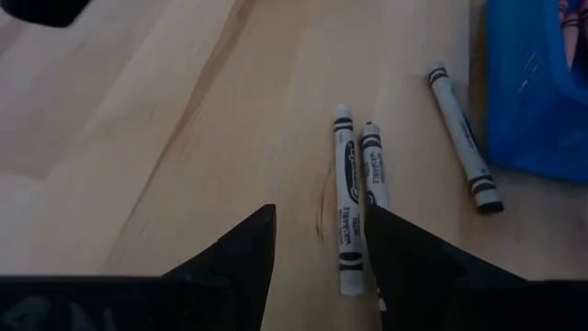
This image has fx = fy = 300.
After a pan to centre the silvery-grey crayon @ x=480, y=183 that goes twice as far as needed, on which side of centre does the silvery-grey crayon end up, left or right? -> left
In a per-half count of items, which half's total, left or right, does the silvery-grey crayon not add to? -> left
